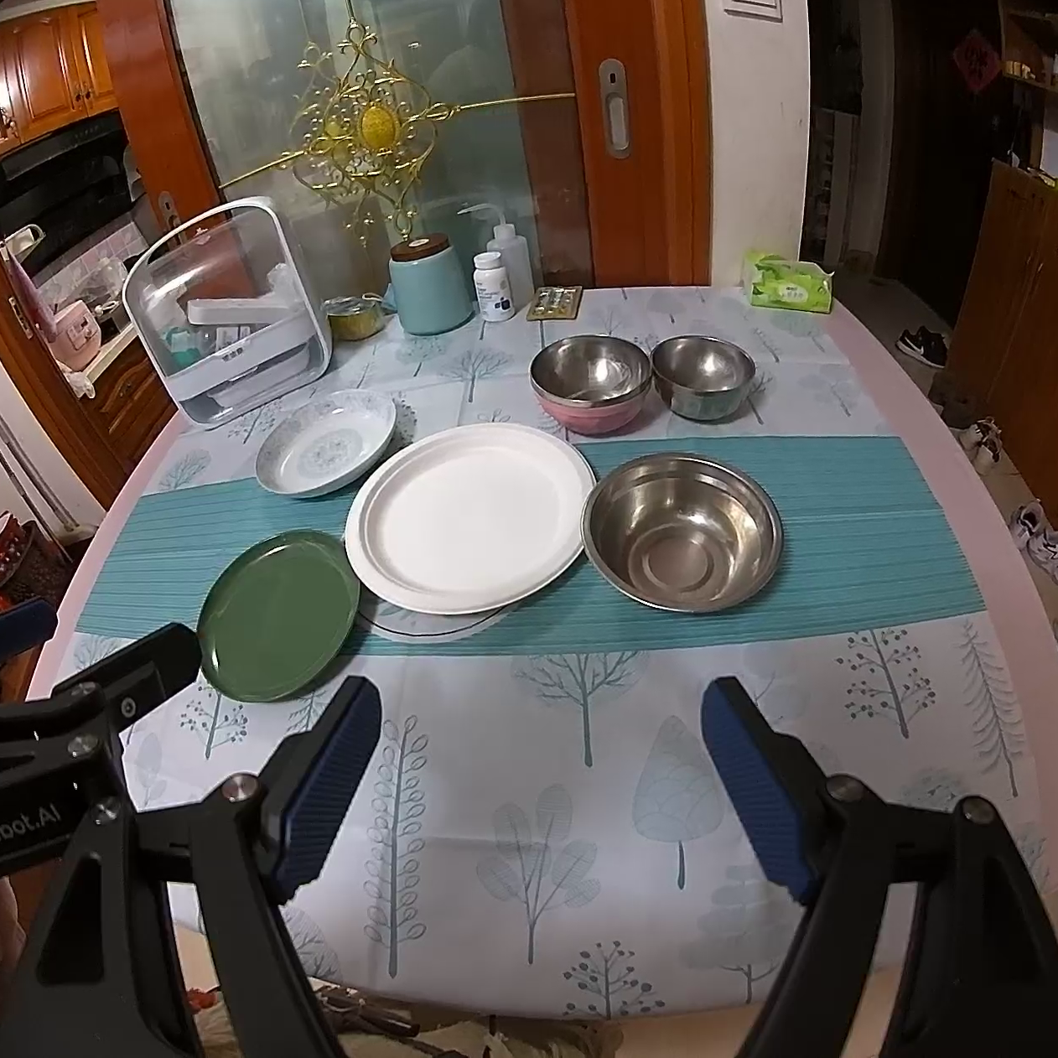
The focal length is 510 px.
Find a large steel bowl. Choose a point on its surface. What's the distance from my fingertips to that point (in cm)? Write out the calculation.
Where the fingertips would meet: pixel (545, 686), depth ≈ 12.9 cm
Large steel bowl: pixel (682, 542), depth ≈ 41.3 cm
Forward = object depth − fingertip depth = 41.3 − 12.9 = 28.4 cm
Right of the fingertips ≈ 11.6 cm
Down from the fingertips ≈ -3.9 cm
Distance = √(forward² + right² + down²) = √(28.4² + 11.6² + (-3.9)²) = 30.9 cm
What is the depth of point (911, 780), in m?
0.260
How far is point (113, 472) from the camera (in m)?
1.134
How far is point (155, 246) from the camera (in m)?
0.455
